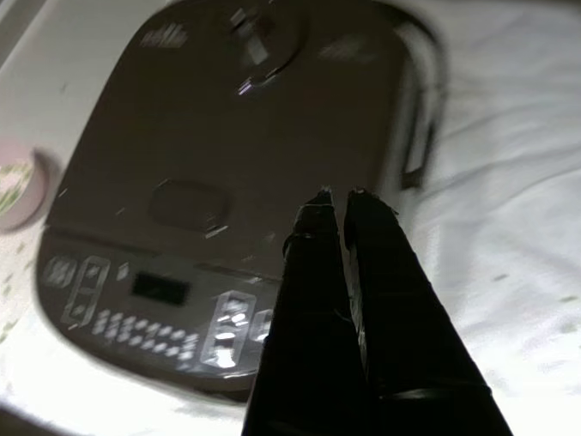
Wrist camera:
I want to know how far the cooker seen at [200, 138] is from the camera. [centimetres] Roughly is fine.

41cm.

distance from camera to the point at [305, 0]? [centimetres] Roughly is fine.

43cm.

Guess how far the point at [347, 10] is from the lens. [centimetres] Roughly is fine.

42cm.

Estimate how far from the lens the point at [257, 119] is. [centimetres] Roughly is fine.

40cm.

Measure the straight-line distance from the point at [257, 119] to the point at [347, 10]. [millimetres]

110mm.

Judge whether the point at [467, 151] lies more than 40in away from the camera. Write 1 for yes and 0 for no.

0

